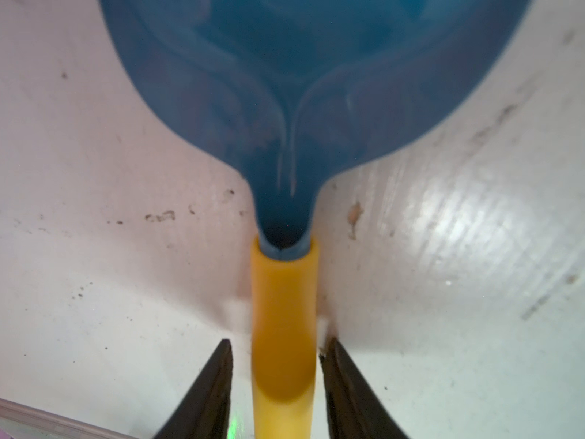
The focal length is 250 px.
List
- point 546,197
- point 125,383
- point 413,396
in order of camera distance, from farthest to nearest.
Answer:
point 125,383 → point 413,396 → point 546,197

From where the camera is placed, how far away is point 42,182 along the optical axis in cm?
7.6

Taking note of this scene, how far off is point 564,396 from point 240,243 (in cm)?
12.0

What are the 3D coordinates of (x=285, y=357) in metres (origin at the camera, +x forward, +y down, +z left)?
(0.073, 0.038, 0.002)

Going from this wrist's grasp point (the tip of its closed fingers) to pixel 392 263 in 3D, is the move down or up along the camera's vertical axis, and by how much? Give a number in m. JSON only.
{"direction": "up", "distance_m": 0.038}

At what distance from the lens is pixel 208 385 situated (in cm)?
7.0

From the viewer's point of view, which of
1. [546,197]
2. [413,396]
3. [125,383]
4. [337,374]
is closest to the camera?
[546,197]

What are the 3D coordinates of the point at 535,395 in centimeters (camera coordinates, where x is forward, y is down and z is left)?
(9.2, 5.7, -8.4)

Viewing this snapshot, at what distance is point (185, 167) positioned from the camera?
6.6cm

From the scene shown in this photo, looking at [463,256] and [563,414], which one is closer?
[463,256]

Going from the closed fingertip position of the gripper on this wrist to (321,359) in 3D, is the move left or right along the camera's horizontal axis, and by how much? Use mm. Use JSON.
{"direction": "right", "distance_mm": 18}

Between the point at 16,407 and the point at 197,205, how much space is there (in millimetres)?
349

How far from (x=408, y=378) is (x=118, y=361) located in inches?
6.03

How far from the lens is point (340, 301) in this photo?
0.08 m

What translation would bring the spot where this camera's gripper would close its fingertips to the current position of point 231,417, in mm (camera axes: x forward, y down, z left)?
(54, 64, 31)

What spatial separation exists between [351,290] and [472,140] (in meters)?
0.05

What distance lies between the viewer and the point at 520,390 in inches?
3.61

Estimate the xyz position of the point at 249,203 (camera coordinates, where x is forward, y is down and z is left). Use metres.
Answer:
(0.069, -0.004, 0.012)

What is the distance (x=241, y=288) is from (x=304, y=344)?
29 millimetres

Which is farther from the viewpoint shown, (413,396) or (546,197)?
(413,396)

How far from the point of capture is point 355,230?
0.07 metres

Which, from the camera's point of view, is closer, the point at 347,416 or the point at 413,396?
the point at 347,416

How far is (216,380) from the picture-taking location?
72 millimetres

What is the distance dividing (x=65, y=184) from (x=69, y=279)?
0.05m

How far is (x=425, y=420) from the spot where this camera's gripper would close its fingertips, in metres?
0.07

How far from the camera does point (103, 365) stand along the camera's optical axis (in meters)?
0.14

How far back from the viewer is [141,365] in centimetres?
13.5
